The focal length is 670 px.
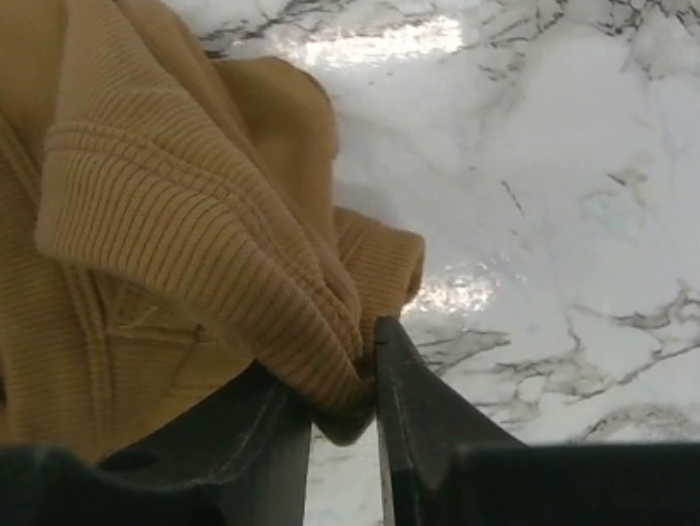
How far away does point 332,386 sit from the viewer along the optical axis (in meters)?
0.120

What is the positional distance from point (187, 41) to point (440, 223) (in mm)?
93

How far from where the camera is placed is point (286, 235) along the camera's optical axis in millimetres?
127

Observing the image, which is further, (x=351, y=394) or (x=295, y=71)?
(x=295, y=71)

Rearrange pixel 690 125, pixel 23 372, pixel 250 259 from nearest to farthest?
1. pixel 250 259
2. pixel 23 372
3. pixel 690 125

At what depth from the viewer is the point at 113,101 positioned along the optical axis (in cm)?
13.4

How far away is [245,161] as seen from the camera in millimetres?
129

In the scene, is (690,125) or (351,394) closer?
(351,394)

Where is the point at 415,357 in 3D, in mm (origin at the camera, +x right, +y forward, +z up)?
(11, 118, -16)

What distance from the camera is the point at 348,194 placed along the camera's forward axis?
20.7 centimetres

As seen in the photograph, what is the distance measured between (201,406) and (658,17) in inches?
7.61

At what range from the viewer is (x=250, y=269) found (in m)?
0.116

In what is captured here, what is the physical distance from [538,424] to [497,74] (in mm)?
121

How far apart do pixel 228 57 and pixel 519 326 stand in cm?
12.7

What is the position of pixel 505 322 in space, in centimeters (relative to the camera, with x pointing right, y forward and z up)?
(5.2, 22.6, -2.0)

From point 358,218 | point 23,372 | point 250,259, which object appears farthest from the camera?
point 358,218

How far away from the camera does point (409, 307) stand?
0.719 feet

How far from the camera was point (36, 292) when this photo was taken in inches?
6.50

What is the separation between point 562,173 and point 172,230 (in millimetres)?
143

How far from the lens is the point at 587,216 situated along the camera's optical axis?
222mm

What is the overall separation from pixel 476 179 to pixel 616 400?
9.8 centimetres

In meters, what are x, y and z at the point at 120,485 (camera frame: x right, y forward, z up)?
(-0.014, 0.042, -0.014)

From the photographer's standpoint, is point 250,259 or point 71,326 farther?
point 71,326
